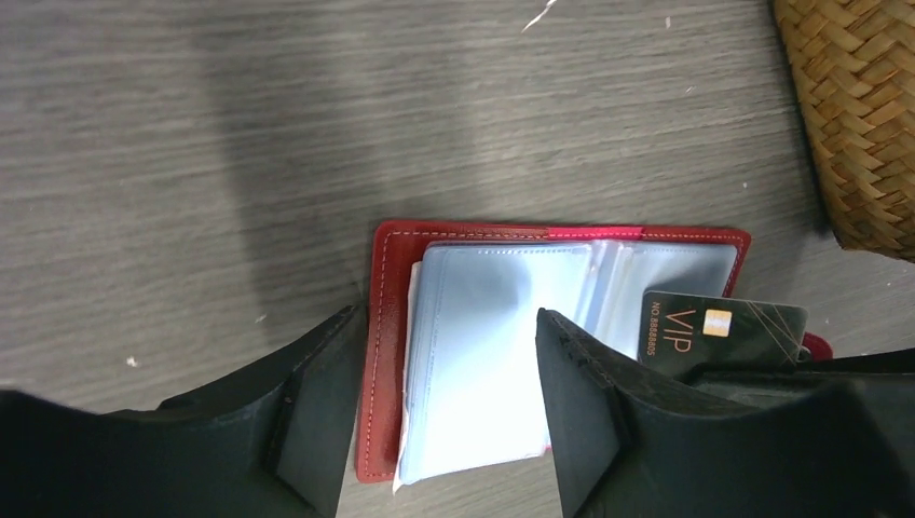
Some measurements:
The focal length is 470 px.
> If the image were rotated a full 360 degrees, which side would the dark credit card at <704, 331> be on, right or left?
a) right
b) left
a)
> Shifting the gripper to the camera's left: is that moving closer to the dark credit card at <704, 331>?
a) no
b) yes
a)
